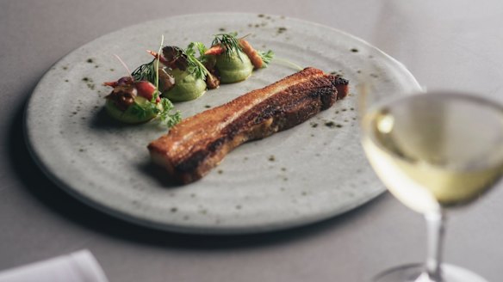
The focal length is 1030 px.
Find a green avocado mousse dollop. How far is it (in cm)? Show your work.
Position in the image: (138, 102)
Edge pixels: (108, 95), (180, 117)
Size in pixels = sqrt((180 - 108)^2 + (117 - 95)^2) = 75 px
Real size ≈ 5.4 cm
Distance from the camera = focal length * real size / size in pixels = 1030 * 5.4 / 75 = 74.2 cm
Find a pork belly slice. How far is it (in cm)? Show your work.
Position in the image: (245, 121)
Edge pixels: (153, 161), (343, 78)
Size in pixels = sqrt((343 - 153)^2 + (161 - 78)^2) = 207 px
Real size ≈ 14.4 cm
Distance from the camera = focal length * real size / size in pixels = 1030 * 14.4 / 207 = 71.7 cm
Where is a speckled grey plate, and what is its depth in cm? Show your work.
Position in the image: (243, 175)
Edge pixels: (29, 134), (415, 86)
Size in pixels = sqrt((415 - 29)^2 + (134 - 86)^2) = 389 px
Real size ≈ 26.4 cm
Distance from the camera = focal length * real size / size in pixels = 1030 * 26.4 / 389 = 69.9 cm
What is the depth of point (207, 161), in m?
0.68
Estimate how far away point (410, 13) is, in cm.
90.3
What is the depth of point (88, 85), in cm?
78.2
